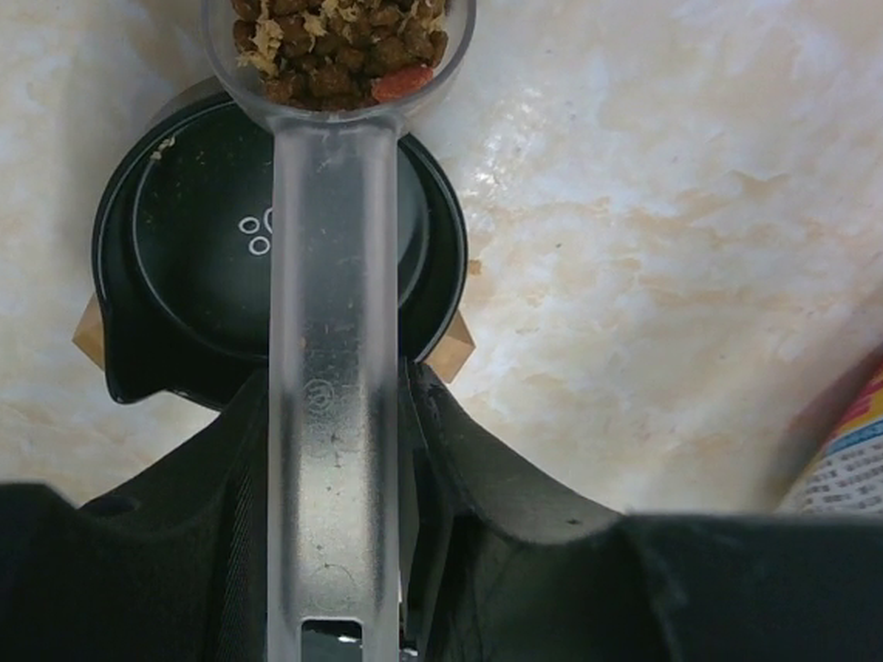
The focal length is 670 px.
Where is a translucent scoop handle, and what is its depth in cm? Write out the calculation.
Position in the image: (331, 539)
Edge pixels: (332, 618), (335, 124)
Apparent span = √((335 − 332)² + (618 − 124)²) = 494 px
Physical span ≈ 9.0 cm
Distance from the camera = focal length × physical span / apparent span = 670 × 9.0 / 494 = 12.2 cm
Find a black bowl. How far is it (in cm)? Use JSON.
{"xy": [181, 232], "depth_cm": 25.0}
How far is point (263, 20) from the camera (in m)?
0.139
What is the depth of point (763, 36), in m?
0.257
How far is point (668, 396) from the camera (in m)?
0.347
